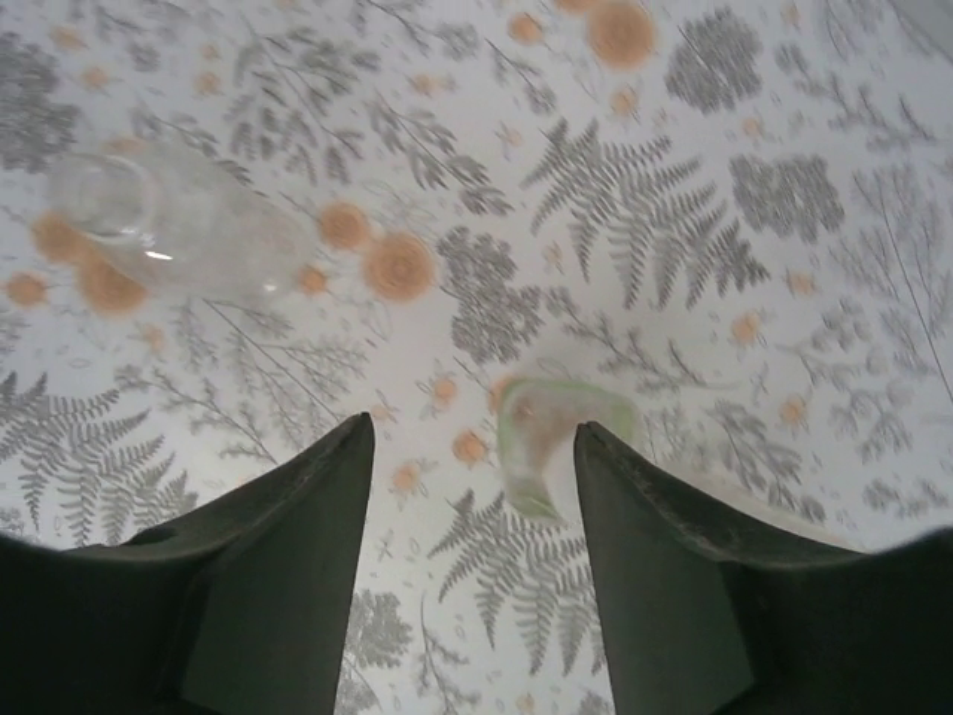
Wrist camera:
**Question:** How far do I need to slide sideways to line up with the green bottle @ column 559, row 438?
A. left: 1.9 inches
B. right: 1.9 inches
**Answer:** B.

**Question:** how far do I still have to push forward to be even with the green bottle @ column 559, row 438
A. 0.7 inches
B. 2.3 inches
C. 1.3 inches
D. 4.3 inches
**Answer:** D.

